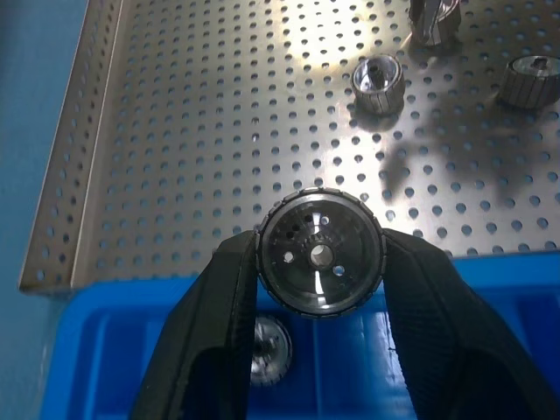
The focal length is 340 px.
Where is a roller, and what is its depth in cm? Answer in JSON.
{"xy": [319, 254], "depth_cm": 9.8}
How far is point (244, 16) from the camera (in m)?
0.321
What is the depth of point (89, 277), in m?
0.253
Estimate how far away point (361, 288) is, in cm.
9.5
